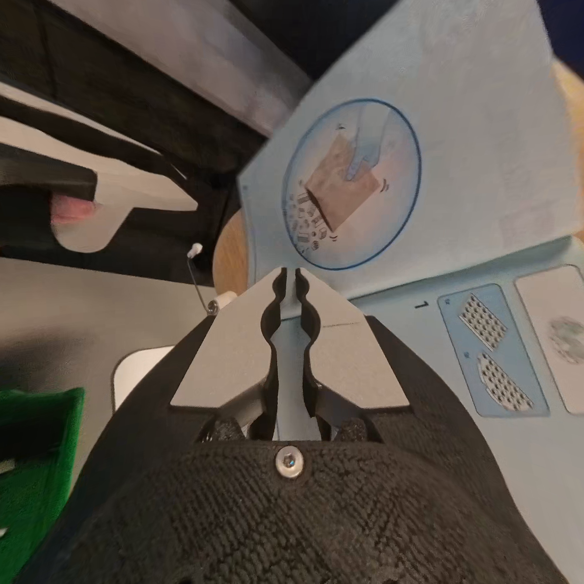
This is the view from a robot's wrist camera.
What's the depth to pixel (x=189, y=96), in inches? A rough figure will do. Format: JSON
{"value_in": 76}
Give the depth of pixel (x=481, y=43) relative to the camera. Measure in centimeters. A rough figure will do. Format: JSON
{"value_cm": 10}
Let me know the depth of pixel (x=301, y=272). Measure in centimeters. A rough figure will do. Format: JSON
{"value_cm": 13}
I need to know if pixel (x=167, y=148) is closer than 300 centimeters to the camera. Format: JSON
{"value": true}
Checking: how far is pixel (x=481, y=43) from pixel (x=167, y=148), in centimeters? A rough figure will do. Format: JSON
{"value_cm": 189}
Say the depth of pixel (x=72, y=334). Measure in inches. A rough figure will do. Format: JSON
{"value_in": 10}
